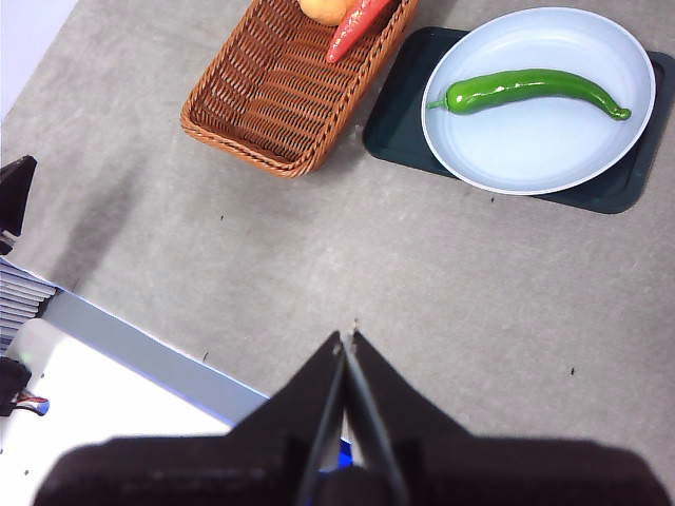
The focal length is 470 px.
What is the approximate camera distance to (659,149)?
0.412m

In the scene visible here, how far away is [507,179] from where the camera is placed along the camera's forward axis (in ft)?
1.445

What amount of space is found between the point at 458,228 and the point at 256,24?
0.333 m

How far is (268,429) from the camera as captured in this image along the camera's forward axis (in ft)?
0.262

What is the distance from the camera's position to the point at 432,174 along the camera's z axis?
0.477m

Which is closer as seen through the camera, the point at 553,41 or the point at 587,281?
the point at 587,281

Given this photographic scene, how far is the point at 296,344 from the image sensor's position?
1.531 ft

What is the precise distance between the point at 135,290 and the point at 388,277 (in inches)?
11.93

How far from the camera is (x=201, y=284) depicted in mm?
527

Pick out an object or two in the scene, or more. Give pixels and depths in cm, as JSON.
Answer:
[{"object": "long glossy green pepper", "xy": [533, 86], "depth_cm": 43.7}, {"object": "pale blue oval plate", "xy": [548, 148], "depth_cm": 43.8}, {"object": "black tray", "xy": [396, 127], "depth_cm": 50.4}]

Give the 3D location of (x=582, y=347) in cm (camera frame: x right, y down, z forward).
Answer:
(19.0, 7.7, 38.3)

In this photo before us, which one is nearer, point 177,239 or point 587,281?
point 587,281

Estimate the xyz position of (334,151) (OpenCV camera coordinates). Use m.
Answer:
(-0.012, -0.111, 0.524)

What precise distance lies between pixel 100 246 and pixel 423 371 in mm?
430

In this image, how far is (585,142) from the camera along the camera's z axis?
0.427 metres

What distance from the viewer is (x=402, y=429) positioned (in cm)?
8.0

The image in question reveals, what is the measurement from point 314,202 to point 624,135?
0.965 ft

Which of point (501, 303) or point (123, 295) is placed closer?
point (501, 303)
